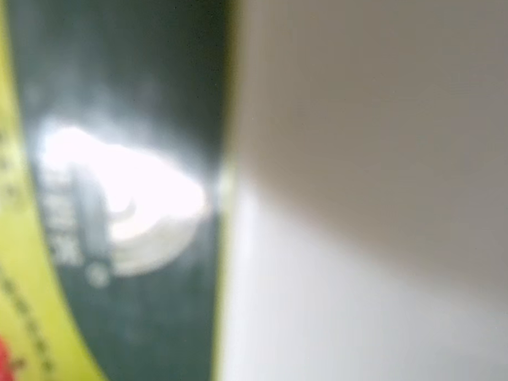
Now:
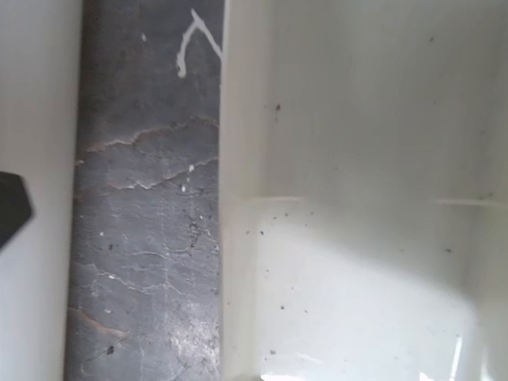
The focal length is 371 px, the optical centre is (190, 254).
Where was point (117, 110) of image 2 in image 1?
out of view
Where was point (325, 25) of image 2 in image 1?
out of view
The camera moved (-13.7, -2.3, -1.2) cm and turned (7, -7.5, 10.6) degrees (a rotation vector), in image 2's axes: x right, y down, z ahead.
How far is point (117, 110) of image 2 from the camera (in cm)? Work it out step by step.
Match in image 1: out of view, so can't triangulate
Depth: about 17.9 cm
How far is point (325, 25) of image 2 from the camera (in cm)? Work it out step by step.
Match in image 1: out of view, so can't triangulate
Depth: about 14.1 cm
